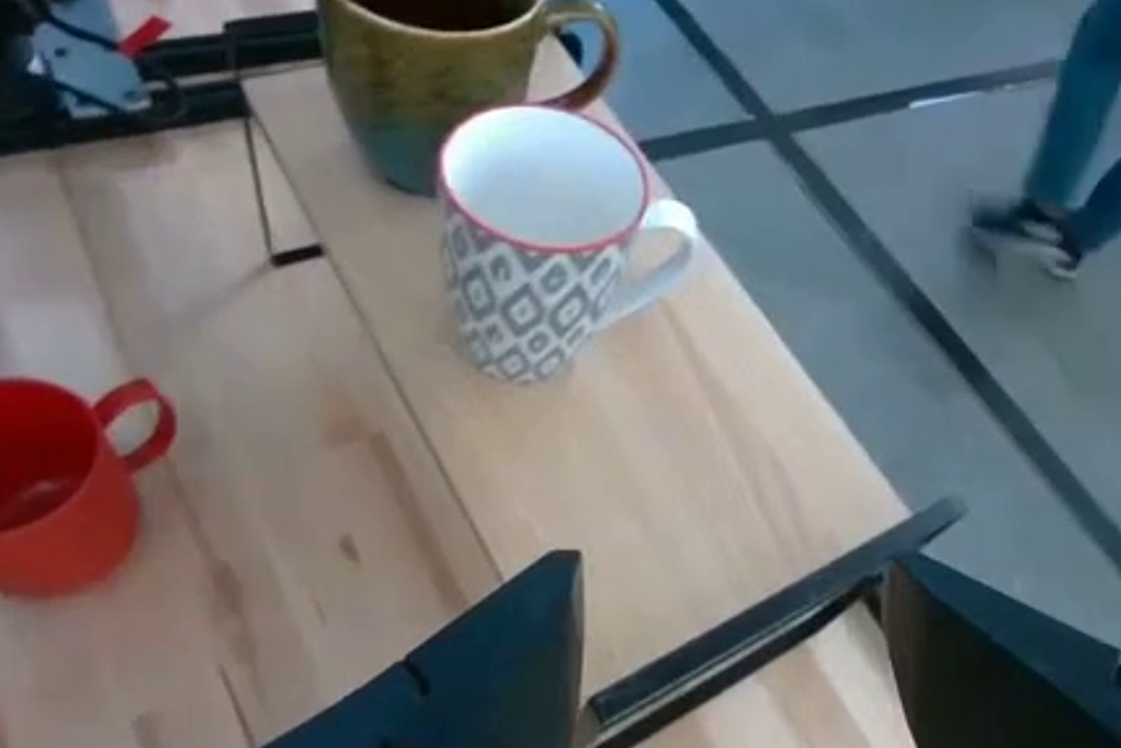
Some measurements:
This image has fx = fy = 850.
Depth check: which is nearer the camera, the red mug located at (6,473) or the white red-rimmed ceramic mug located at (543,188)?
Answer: The white red-rimmed ceramic mug.
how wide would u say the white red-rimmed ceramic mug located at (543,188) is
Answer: 0.098 m.
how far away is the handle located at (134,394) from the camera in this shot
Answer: 0.472 m.
